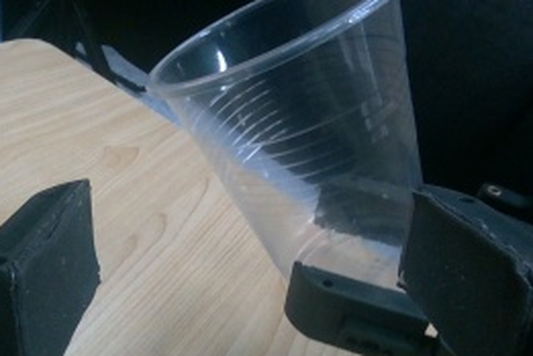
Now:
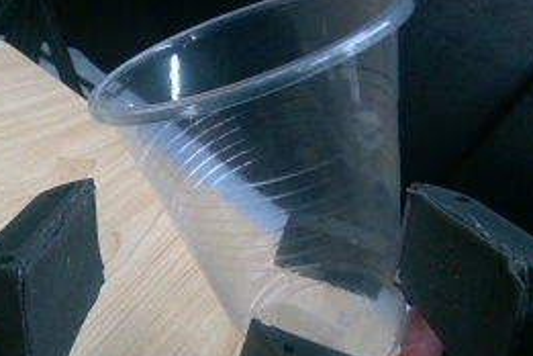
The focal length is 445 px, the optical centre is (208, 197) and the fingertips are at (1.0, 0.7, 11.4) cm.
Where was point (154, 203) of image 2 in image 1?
[196, 185]
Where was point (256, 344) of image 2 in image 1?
[299, 283]
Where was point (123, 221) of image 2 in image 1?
[168, 204]
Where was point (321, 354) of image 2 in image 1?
[358, 288]
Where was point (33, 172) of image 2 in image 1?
[83, 161]
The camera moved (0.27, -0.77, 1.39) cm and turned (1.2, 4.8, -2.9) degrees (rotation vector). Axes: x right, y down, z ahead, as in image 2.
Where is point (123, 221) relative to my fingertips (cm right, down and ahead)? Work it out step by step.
Match in image 1: (168, 204)
Lens distortion: small
Without the rotation = (168, 204) rotated by (-1.2, -4.8, 2.9) degrees = (129, 210)
Shift in y = 210 - 221 = -11 px
Pixels from centre = 210 - 197 = 13 px
Depth = (focal length * move down - pixels from centre * move ahead) / shift = (445 * (-0.77) - 13 * 1.39) / (-11) = (-342.65 - 18.07) / (-11) = -360.72 / (-11) = 32.8 cm
Right of the camera = (x - centre x) * depth / focal length = (123 - 208) * 32.8 / 445 = -6.3 cm
Down from the camera = (y - centre y) * depth / focal length = (221 - 197) * 32.8 / 445 = 1.8 cm
From the fingertips = (right, down, depth) - fingertips = (-6.3, 1.8, 32.8) - (1.0, 0.7, 11.4) = (-7.3, 1.1, 21.4) cm
Between the fingers? no
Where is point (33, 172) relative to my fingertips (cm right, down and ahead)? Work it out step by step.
Match in image 1: (83, 161)
Lens distortion: small
Without the rotation = (83, 161) rotated by (-1.2, -4.8, 2.9) degrees = (44, 162)
Shift in x = 44 - 33 = 11 px
Pixels from centre = 44 - 208 = -164 px
Depth = (focal length * move right - pixels from centre * move ahead) / shift = (445 * 0.27 - (-164) * 1.39) / 11 = (120.15 - (-227.96)) / 11 = 348.11 / 11 = 31.6 cm
Right of the camera = (x - centre x) * depth / focal length = (33 - 208) * 31.6 / 445 = -12.4 cm
Down from the camera = (y - centre y) * depth / focal length = (172 - 197) * 31.6 / 445 = -1.8 cm
From the fingertips = (right, down, depth) - fingertips = (-12.4, -1.8, 31.6) - (1.0, 0.7, 11.4) = (-13.4, -2.5, 20.2) cm
Between the fingers? no
